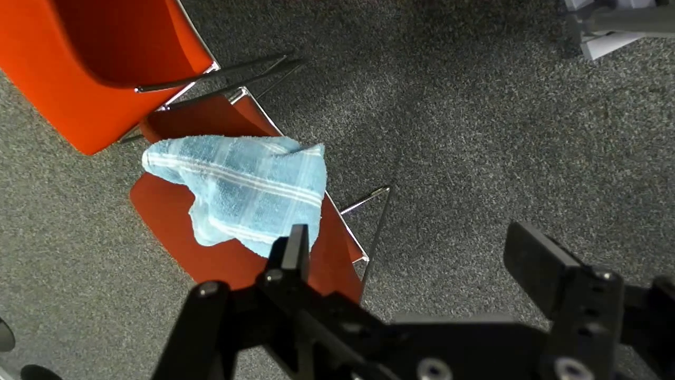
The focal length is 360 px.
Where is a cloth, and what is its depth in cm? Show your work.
Pixel: (254, 177)
Endpoints: (233, 238), (234, 138)
Size in pixels = sqrt((234 - 233)^2 + (238 - 138)^2) = 100 px
Physical size: about 11.4 cm
Distance = focal length * physical size / size in pixels = 360 * 11.4 / 100 = 41.0 cm
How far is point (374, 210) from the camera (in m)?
1.236
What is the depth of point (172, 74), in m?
0.595
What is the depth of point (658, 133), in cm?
96.7
